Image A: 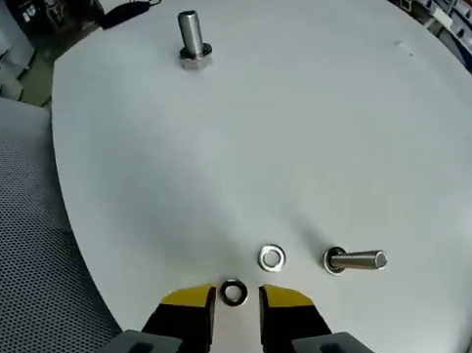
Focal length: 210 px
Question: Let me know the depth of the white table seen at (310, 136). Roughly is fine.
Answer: 7 inches

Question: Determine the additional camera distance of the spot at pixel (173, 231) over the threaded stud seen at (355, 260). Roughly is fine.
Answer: 2 inches

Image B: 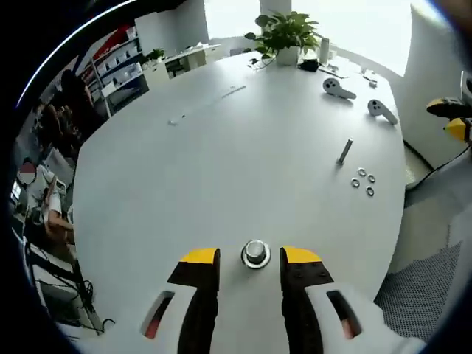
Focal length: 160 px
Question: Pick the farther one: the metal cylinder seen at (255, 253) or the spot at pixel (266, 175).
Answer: The spot at pixel (266, 175)

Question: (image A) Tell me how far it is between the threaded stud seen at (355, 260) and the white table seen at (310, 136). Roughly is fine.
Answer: 4 inches

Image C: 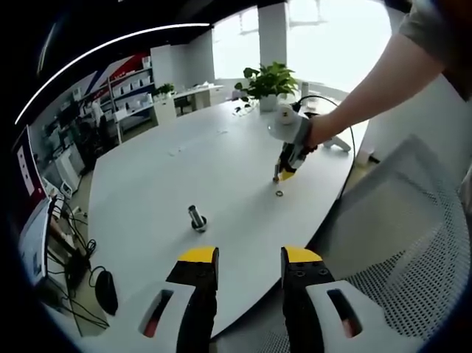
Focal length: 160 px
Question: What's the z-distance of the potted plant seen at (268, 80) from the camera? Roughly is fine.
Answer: 34 inches

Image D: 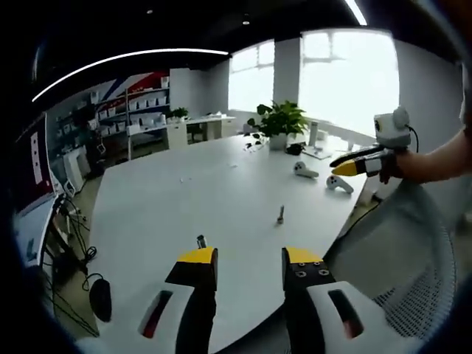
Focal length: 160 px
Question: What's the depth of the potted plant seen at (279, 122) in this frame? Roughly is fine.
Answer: 39 inches

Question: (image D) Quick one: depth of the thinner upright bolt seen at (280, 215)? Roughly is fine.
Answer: 17 inches

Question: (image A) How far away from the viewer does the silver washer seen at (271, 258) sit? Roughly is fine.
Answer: 5 inches

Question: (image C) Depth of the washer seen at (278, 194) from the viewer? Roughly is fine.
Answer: 16 inches

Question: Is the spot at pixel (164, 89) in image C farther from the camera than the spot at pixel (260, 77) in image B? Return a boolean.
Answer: True

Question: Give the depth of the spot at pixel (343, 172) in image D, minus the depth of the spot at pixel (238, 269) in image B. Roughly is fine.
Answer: 3 inches

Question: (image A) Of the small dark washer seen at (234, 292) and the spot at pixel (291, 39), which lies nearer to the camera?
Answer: The small dark washer seen at (234, 292)

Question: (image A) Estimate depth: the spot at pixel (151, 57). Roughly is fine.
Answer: 9 inches

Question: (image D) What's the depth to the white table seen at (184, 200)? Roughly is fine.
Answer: 21 inches

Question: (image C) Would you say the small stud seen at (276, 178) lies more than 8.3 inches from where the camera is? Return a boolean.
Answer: True

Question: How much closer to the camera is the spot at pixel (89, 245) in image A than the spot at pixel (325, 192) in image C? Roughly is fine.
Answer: 10 inches

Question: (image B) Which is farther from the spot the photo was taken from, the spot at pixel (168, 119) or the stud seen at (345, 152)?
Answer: The spot at pixel (168, 119)

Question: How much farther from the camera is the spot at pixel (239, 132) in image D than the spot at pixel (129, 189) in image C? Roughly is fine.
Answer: 141 inches

